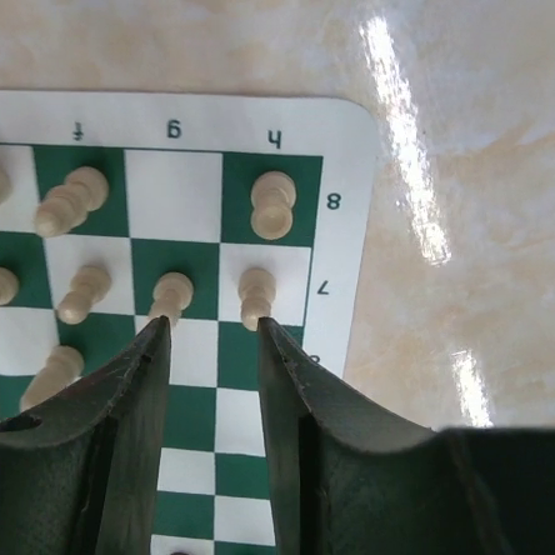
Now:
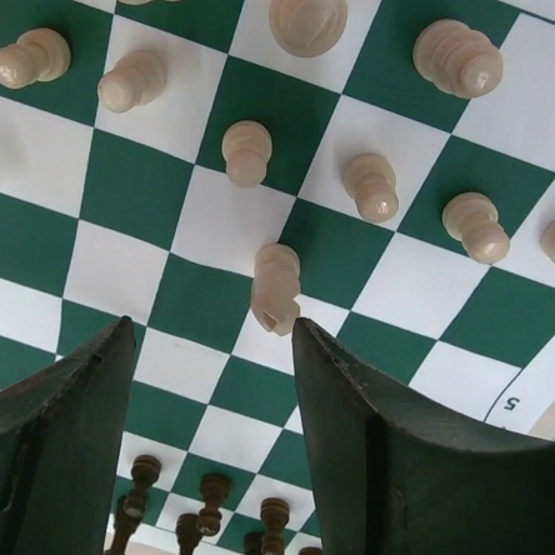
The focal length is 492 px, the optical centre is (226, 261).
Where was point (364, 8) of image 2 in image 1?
[24, 176]
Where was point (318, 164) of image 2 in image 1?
[53, 284]
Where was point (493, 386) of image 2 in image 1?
hidden
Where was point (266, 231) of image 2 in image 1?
[46, 340]
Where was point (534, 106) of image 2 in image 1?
[172, 204]
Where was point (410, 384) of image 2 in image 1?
[218, 429]
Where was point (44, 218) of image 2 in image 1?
out of view
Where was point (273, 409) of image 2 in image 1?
hidden
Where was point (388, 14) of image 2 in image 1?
[41, 175]
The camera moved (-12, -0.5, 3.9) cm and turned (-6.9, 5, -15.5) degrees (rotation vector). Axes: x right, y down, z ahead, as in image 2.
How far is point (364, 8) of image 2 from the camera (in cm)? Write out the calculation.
Same point in image 1: (24, 176)
Lens distortion: small
With the camera's turn undone = (24, 176) rotated by (6.9, -5, 15.5) degrees = (5, 48)
Shift in x = 5 - 364 = -359 px
Pixels from centre = 5 - 226 = -221 px
Depth = (focal length · move right - pixels from centre · move ahead) / shift = (492 · (-12) - (-221) · 3.9) / (-359) = (-5904 - (-861.9)) / (-359) = -5042.1 / (-359) = 14.0 cm
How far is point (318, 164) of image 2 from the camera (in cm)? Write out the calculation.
Same point in image 1: (53, 284)
Lens distortion: small
With the camera's turn undone = (53, 284) rotated by (6.9, -5, 15.5) degrees = (10, 170)
Shift in x = 10 - 318 = -308 px
Pixels from centre = 10 - 226 = -216 px
Depth = (focal length · move right - pixels from centre · move ahead) / shift = (492 · (-12) - (-216) · 3.9) / (-308) = (-5904 - (-842.4)) / (-308) = -5061.6 / (-308) = 16.4 cm
